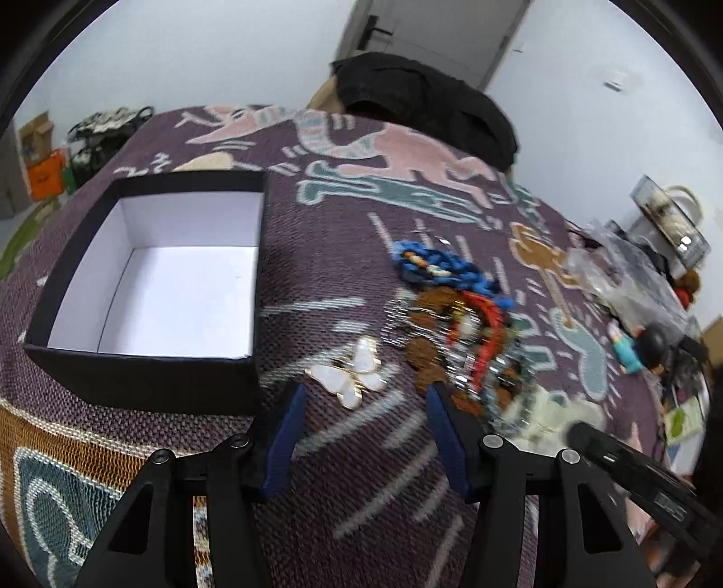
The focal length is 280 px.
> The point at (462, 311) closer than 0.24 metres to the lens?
Yes.
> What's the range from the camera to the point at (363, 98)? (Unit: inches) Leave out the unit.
16.4
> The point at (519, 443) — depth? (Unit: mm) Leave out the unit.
140
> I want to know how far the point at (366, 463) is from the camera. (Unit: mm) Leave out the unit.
123
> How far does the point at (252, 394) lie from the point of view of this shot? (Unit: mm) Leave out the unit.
97
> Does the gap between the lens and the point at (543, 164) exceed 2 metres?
No.
